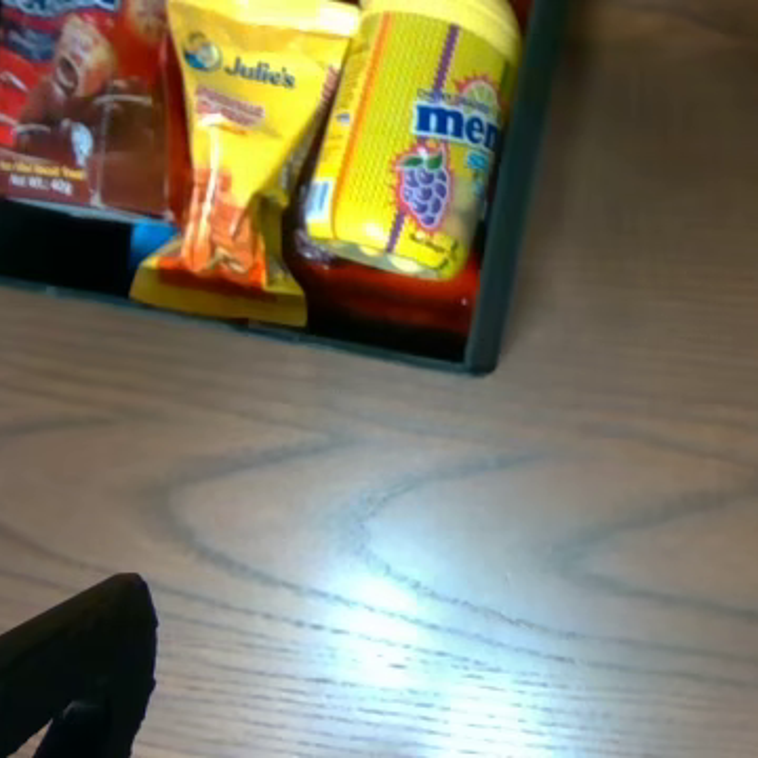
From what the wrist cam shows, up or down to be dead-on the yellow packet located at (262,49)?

up

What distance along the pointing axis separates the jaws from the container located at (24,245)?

approx. 190mm

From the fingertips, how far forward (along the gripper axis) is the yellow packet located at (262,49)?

approx. 192mm

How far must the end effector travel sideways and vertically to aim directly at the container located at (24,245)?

left by 179mm, up by 8mm

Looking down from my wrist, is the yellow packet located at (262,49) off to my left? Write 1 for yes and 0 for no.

1

